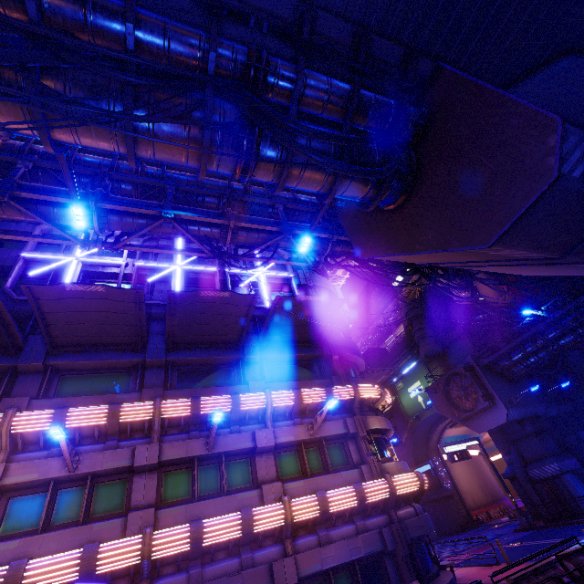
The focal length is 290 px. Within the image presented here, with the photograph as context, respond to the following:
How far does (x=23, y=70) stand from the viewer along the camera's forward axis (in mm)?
4676

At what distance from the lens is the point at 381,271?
51.6 feet

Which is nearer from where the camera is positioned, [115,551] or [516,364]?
[115,551]

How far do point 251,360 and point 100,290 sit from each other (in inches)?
326

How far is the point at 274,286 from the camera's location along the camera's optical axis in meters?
21.5

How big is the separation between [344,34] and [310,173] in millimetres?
3297

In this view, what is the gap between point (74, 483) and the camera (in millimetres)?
11125

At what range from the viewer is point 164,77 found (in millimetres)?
6379

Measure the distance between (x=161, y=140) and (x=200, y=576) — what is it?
537 inches

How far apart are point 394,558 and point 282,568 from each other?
516 cm

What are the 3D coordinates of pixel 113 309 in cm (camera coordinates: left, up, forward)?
(783, -78, 1282)

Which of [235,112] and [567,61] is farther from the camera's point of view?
[567,61]

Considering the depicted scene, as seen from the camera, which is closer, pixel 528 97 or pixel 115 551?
pixel 528 97

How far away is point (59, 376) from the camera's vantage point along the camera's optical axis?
13.5m

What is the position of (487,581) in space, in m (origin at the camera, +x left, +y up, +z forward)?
(-9.29, -13.75, 13.86)

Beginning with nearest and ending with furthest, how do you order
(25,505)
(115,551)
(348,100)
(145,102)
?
(145,102)
(348,100)
(115,551)
(25,505)

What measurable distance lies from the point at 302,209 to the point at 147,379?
38.0 ft

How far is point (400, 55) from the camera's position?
7676mm

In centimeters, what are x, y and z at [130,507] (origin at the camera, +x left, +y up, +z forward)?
(618, -824, 1115)

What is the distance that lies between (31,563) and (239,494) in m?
6.57

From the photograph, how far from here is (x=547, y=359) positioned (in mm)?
25094

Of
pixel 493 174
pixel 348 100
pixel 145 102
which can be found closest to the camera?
pixel 145 102

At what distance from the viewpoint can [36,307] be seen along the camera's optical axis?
454 inches
